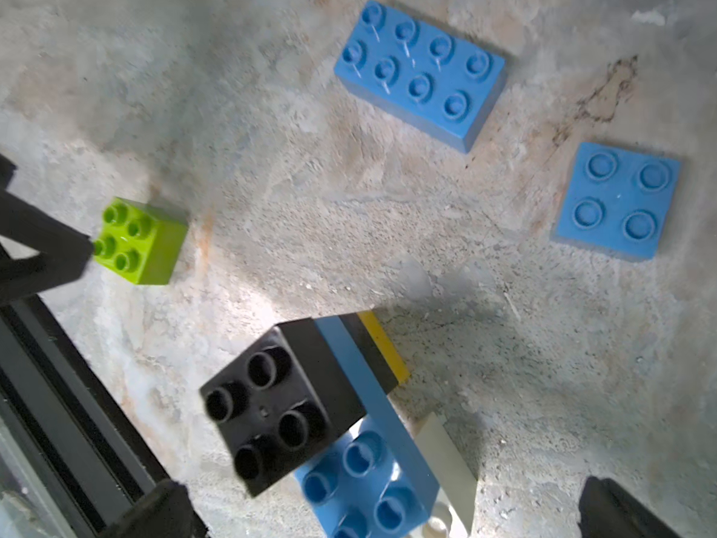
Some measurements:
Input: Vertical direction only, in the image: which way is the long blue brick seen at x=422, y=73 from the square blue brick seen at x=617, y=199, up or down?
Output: up
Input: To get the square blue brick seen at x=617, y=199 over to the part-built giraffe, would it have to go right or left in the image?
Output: left
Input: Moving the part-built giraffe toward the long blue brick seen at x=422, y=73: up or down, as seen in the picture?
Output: up
